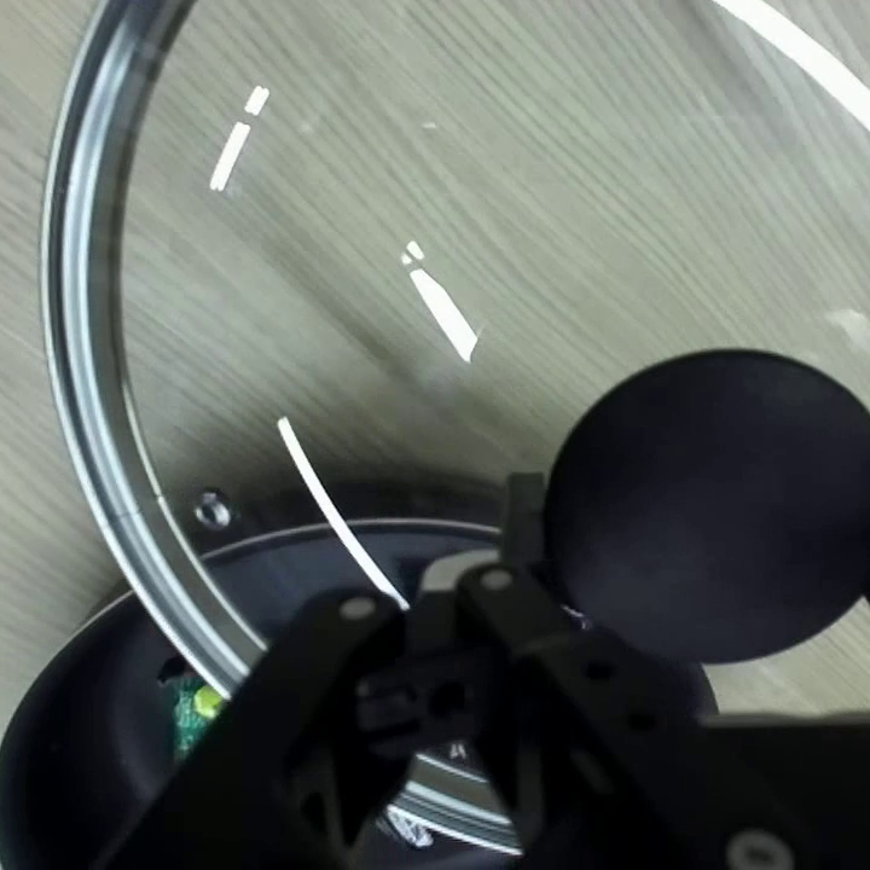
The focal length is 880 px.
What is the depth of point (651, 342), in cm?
34.5
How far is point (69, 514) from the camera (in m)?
0.33
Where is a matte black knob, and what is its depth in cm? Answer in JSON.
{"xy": [723, 476], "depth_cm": 14.3}
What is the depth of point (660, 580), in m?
0.15
